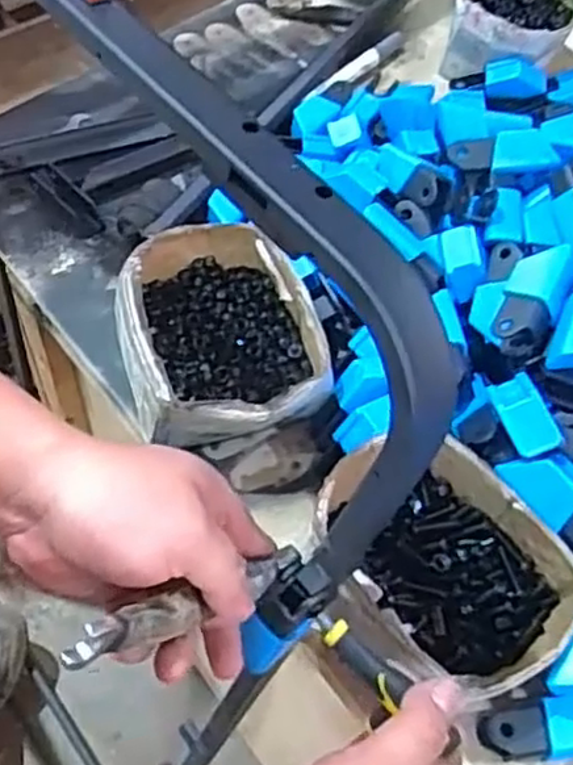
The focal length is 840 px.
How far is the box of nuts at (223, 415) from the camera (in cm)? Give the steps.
Endpoints: (220, 224), (220, 442)
Real size: about 16.8 cm
Size in the image = 442 - 224 = 218 px
Distance from the camera = focal length * real size / size in the image = 840 * 16.8 / 218 = 64.7 cm
